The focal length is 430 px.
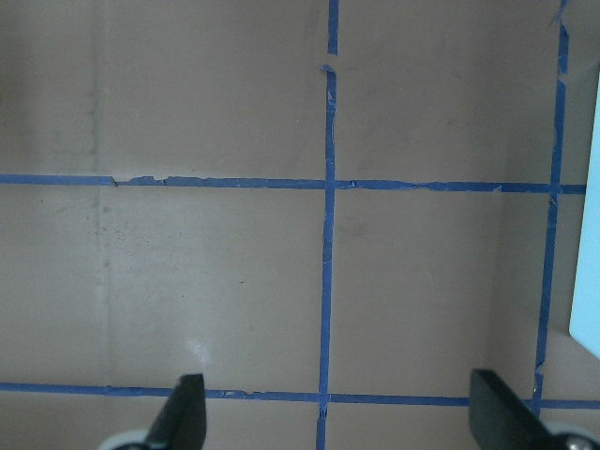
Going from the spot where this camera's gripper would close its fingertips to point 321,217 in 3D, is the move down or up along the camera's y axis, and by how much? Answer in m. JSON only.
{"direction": "up", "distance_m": 0.064}

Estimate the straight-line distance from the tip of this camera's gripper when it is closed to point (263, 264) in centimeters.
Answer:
32.1

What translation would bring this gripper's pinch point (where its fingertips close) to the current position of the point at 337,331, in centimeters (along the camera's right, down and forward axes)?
(2.5, 6.2, 32.2)

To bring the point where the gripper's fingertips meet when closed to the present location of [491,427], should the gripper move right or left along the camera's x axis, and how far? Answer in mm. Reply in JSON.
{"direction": "right", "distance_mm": 44}

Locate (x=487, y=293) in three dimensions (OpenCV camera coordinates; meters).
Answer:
(0.198, 0.078, 0.471)

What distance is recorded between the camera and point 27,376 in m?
0.50

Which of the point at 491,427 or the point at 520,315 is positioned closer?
the point at 491,427

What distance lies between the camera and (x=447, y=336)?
1.568 feet

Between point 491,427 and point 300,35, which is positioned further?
point 300,35

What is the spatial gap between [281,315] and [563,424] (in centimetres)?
34.2

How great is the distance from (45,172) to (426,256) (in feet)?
1.39

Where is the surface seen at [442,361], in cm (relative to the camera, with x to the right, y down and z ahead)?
(15.3, 15.5, 48.1)

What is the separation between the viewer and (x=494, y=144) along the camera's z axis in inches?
17.87

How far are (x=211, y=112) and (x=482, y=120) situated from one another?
284 mm

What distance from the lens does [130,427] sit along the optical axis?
50.2cm

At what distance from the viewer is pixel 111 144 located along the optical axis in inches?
18.33

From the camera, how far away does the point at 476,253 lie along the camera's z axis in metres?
0.47

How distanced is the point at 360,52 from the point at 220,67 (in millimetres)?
146

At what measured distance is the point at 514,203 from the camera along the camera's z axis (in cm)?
46.0

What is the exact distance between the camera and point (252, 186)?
1.530 feet

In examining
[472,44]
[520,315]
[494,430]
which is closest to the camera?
[494,430]

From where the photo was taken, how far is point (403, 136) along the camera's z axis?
455 mm

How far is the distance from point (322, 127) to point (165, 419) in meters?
0.38

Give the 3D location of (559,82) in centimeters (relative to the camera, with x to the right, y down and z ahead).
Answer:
(26.2, -14.4, 44.5)

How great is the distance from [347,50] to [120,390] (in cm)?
45.4

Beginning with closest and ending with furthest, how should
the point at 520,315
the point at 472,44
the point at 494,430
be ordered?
the point at 494,430 → the point at 472,44 → the point at 520,315

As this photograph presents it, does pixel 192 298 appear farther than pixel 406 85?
Yes
